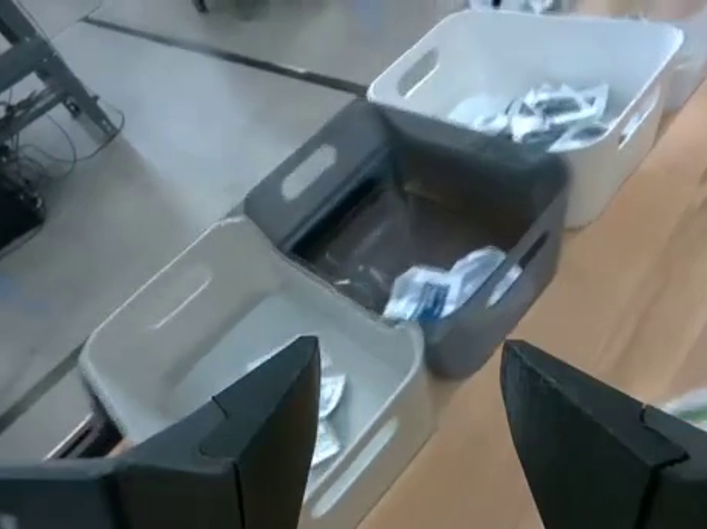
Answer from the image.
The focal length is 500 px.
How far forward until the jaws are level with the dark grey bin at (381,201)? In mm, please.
336
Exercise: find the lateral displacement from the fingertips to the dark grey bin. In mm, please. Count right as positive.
-4
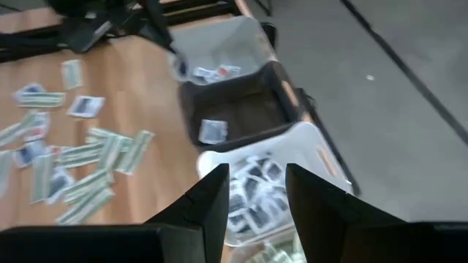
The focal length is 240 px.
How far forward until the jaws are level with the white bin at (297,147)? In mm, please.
295
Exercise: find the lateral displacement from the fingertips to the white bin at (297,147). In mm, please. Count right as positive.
+96
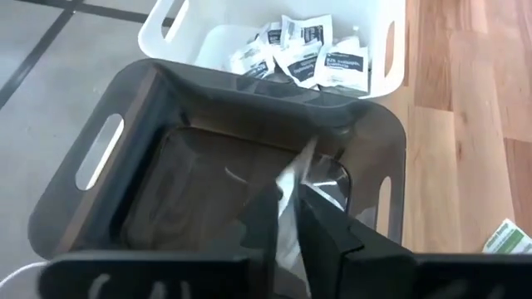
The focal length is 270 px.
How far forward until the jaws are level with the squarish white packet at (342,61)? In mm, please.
170
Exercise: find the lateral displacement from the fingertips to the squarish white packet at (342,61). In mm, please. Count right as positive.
+60
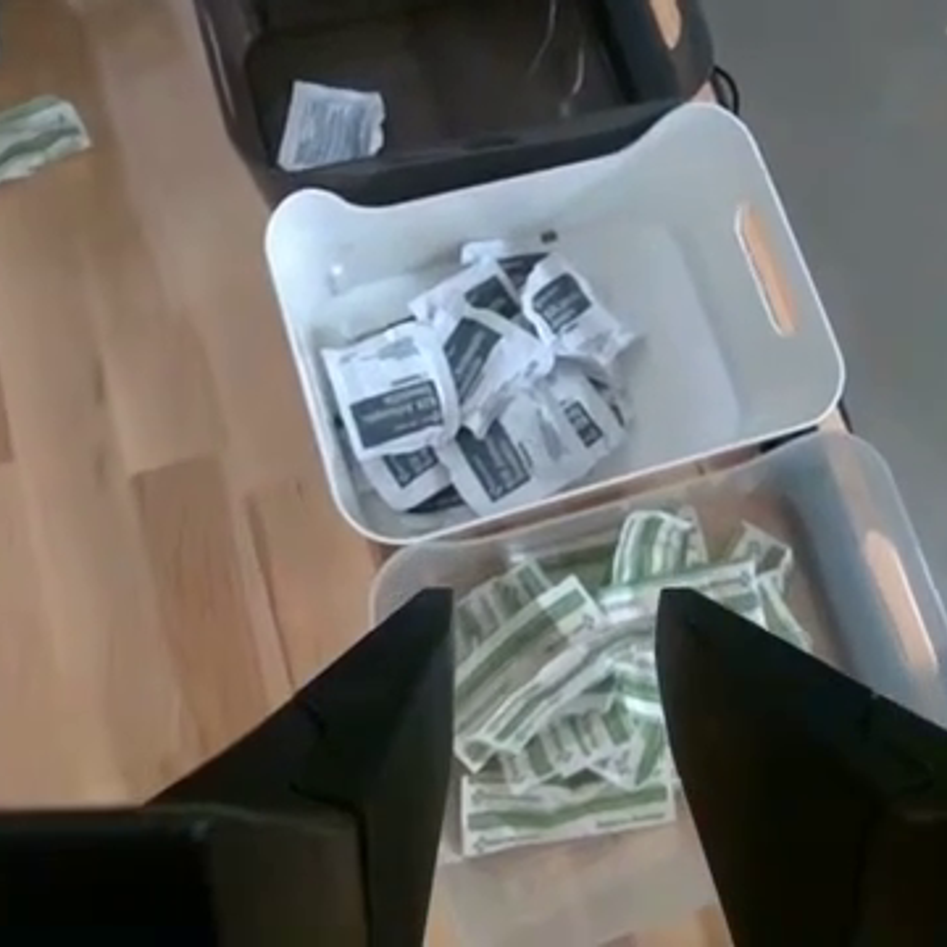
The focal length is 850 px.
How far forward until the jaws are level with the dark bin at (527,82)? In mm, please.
366
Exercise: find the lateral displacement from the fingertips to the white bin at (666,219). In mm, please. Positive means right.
+72
